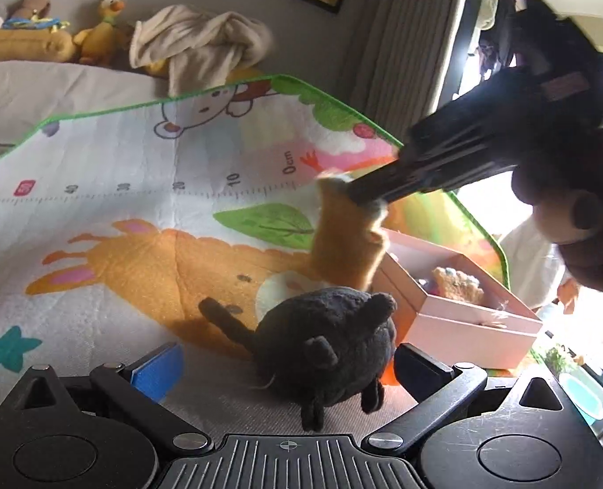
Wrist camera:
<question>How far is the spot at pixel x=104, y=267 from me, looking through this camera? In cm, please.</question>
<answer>23.4 centimeters</answer>
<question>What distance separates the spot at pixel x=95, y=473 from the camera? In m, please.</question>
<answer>0.040 meters</answer>
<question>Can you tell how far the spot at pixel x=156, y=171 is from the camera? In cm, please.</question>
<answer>56.5 centimeters</answer>
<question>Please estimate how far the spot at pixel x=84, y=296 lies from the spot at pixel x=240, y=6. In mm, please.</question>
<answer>1212 millimeters</answer>
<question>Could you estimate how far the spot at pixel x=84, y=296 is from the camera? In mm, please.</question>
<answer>192 millimeters</answer>
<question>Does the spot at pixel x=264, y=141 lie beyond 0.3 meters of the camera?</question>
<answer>yep</answer>
